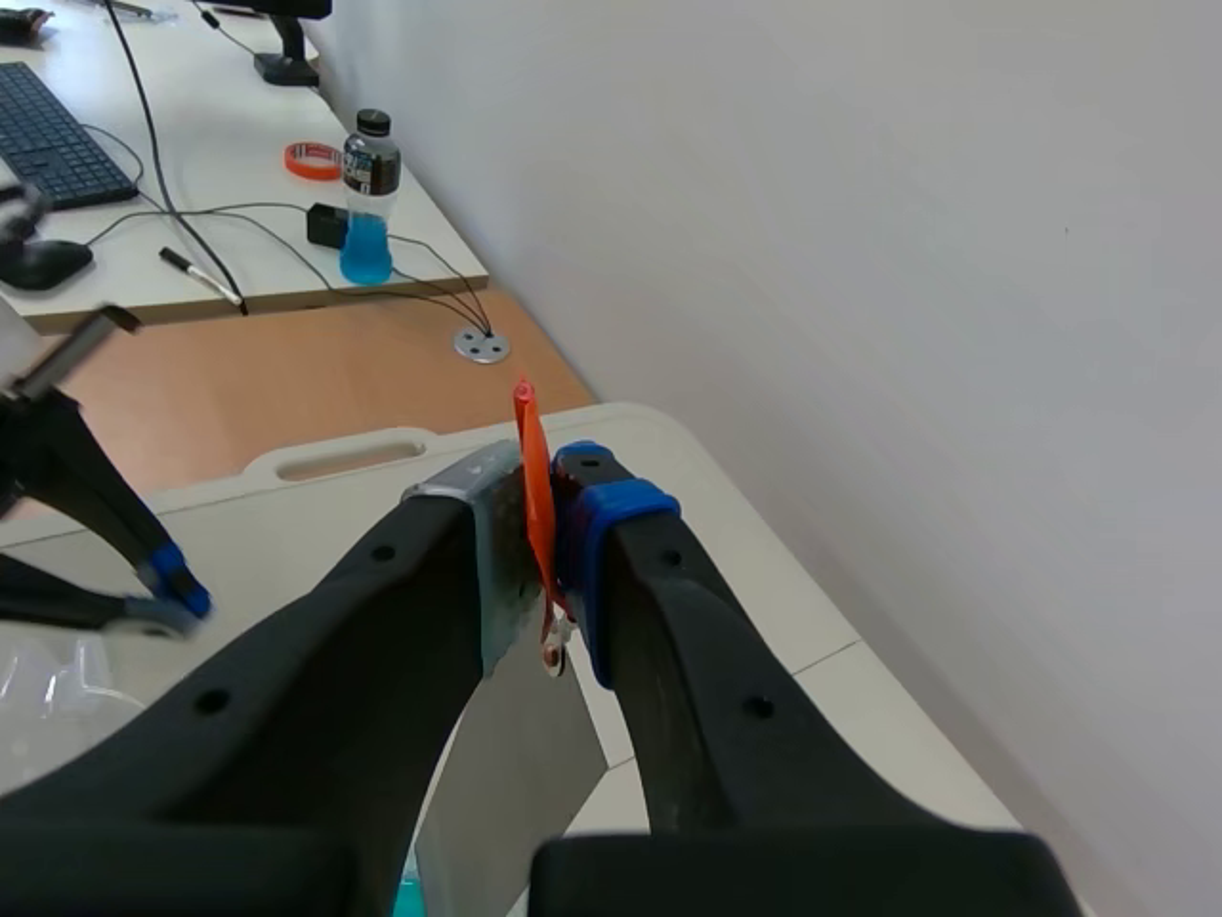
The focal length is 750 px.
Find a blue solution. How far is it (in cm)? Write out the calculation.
Pixel: (367, 247)
Edges: (366, 214), (366, 283)
Span in the image = 283 - 214 = 69 px
Real span ≈ 8.8 cm
Distance = focal length * real span / span in the image = 750 * 8.8 / 69 = 95.7 cm
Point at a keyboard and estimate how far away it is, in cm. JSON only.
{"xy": [48, 151], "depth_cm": 97.4}
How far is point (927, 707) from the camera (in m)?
0.675
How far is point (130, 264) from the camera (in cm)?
89.0
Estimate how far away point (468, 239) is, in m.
1.167
